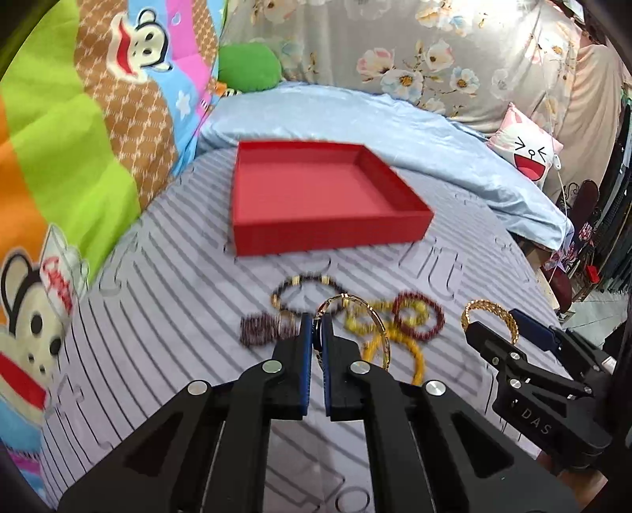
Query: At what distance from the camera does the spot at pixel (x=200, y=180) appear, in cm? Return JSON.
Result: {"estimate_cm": 36}
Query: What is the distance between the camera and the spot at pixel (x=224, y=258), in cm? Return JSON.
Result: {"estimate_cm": 25}
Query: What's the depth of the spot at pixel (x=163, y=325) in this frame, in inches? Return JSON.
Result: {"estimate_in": 7}
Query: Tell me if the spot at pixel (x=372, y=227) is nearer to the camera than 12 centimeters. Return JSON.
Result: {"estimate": false}
